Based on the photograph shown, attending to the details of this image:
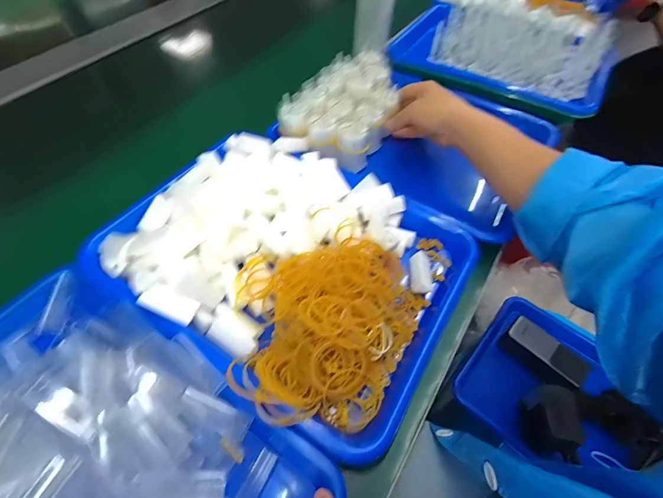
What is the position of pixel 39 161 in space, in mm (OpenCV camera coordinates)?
(-1145, -344, 1424)

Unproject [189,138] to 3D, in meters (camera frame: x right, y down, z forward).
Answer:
(-0.604, -0.473, 1.548)

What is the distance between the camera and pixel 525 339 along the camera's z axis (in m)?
0.608

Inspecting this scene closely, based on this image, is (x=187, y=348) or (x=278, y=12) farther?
(x=278, y=12)

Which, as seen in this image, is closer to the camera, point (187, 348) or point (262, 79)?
point (187, 348)

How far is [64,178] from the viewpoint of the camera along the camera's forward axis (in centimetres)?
149.0

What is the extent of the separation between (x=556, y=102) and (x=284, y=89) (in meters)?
1.019

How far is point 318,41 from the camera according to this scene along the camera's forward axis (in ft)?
3.912

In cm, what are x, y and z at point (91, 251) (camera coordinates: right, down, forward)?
(-23.1, 0.3, 34.9)

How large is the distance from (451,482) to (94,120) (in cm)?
167.6

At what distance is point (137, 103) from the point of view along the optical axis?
4.700 feet

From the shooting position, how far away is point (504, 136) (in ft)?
1.242

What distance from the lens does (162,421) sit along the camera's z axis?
262 millimetres

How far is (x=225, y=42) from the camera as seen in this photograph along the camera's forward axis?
4.375 ft

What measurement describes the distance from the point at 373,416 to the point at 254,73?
4.450 feet

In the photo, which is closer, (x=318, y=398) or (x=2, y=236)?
(x=318, y=398)

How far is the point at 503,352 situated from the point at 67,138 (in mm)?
1683

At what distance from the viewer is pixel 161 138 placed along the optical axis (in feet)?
5.027

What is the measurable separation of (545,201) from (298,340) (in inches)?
9.84

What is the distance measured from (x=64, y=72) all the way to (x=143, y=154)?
37.1 cm

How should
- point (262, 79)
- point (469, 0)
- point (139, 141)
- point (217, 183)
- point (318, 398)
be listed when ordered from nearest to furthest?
point (318, 398) → point (217, 183) → point (469, 0) → point (262, 79) → point (139, 141)

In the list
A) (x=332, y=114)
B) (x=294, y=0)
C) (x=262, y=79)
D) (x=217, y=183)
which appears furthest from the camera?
(x=262, y=79)

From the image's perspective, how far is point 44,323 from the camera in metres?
0.315
